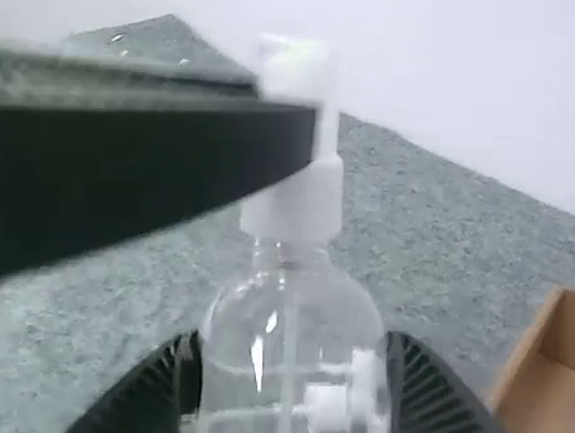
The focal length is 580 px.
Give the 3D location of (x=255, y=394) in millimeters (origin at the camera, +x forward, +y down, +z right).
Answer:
(131, 40, -7)

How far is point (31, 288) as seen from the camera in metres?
0.356

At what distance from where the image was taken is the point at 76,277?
14.31 inches

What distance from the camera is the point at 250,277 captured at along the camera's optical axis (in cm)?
13.9

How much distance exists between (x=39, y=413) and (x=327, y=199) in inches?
8.76

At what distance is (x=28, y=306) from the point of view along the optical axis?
0.344 m

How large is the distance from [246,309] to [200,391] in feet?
0.067

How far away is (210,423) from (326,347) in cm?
3.0

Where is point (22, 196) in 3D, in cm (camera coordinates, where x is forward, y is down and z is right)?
(6.5, -0.2, -2.9)

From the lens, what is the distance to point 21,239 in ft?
0.218

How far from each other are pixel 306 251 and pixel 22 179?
0.081 m

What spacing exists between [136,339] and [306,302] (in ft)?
0.708

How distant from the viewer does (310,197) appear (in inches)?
5.33

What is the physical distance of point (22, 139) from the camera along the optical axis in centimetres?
6.4

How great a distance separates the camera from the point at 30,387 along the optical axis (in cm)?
30.1

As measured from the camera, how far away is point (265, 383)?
131 mm

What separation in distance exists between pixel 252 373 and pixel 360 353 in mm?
25

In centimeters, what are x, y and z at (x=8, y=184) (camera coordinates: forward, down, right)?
(6.4, -0.3, -3.0)
